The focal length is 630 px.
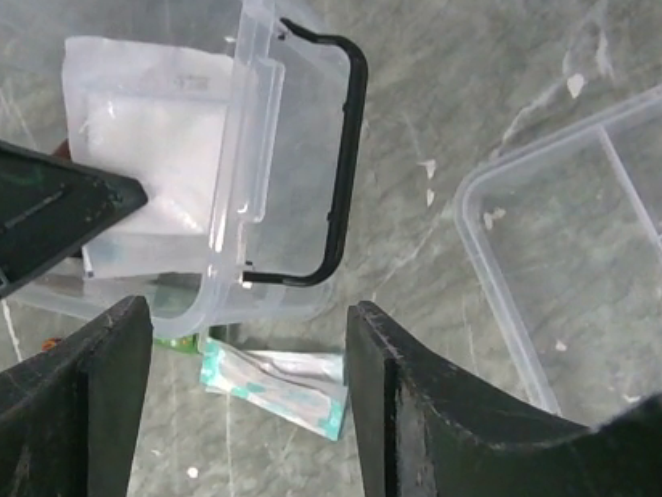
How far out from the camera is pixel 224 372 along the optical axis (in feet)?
1.178

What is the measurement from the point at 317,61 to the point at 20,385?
0.306m

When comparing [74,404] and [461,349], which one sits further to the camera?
[461,349]

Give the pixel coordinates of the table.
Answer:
(246, 327)

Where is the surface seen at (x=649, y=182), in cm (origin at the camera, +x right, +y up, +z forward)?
(14.1, 2.9, 29.3)

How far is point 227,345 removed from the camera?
14.57 inches

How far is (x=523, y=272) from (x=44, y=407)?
26.4 centimetres

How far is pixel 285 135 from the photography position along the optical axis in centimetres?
36.9

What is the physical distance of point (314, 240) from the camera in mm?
357

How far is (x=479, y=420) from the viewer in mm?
79

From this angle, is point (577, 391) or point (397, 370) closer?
point (397, 370)

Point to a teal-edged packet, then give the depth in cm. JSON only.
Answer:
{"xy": [277, 385], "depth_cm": 34.6}

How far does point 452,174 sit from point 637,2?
11.3cm

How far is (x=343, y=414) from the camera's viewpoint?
13.27 inches

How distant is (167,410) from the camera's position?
0.389 metres

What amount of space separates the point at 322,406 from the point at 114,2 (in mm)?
235

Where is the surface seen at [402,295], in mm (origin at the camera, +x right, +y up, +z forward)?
(36, -24, 335)

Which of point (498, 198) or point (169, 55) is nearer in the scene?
point (169, 55)

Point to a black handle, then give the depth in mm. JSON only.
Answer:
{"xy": [344, 161], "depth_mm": 269}

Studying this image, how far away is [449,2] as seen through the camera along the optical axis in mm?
336
